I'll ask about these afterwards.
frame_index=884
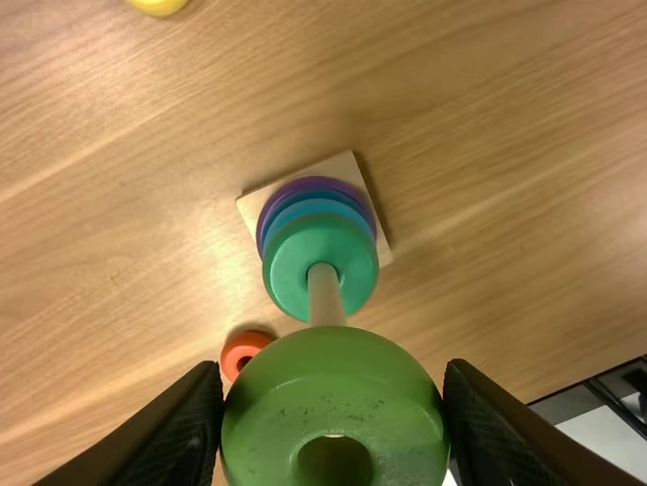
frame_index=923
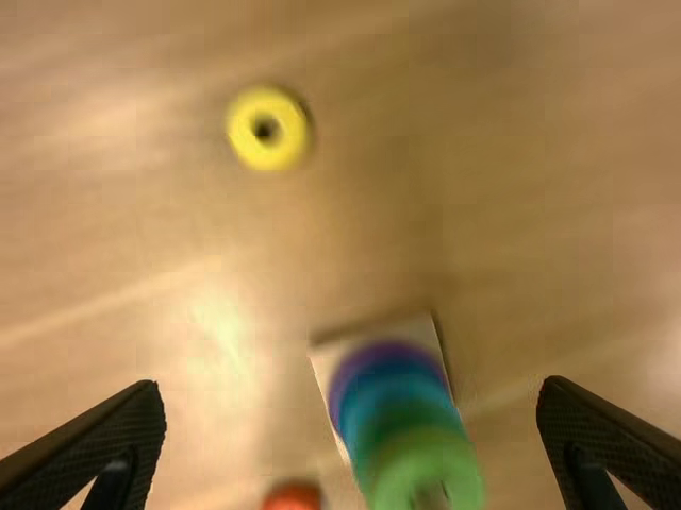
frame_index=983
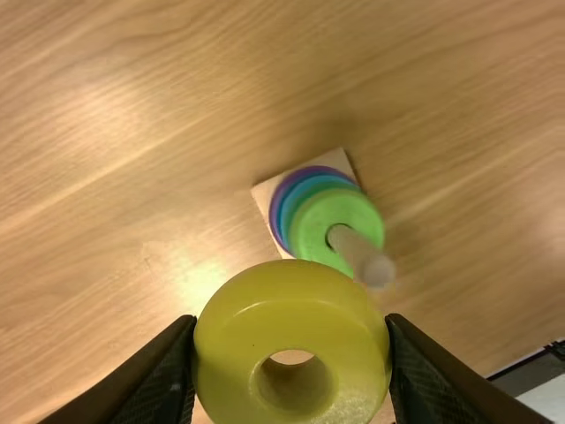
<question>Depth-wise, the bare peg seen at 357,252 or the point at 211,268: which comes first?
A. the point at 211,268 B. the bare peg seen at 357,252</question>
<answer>B.</answer>
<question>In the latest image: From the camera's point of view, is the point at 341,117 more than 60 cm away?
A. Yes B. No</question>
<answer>B.</answer>
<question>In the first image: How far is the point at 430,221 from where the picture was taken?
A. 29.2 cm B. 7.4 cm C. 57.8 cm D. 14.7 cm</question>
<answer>A.</answer>
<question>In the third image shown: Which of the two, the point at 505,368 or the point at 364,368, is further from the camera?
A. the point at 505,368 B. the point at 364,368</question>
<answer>A.</answer>
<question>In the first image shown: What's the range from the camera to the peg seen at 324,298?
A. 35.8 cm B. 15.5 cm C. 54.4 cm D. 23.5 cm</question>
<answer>B.</answer>
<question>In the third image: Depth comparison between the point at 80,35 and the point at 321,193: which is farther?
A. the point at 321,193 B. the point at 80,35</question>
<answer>B.</answer>
